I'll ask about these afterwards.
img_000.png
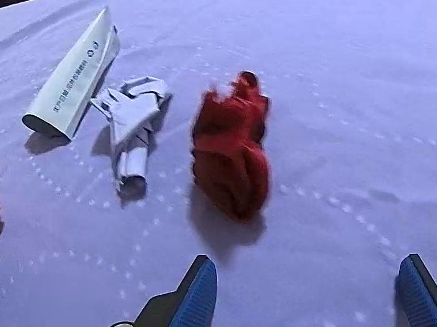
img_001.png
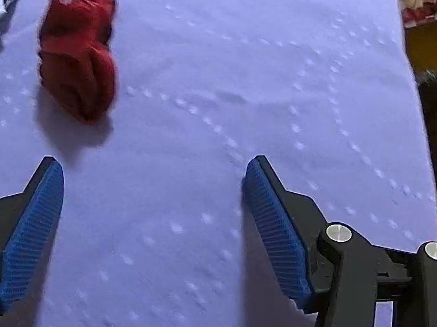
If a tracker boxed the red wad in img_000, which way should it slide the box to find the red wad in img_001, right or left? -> left
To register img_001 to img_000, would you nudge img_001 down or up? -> down
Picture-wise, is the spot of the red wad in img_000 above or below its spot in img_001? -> below
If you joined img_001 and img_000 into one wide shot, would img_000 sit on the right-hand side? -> no
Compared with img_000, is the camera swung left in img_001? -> no
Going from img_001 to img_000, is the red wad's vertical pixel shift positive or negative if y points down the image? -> positive
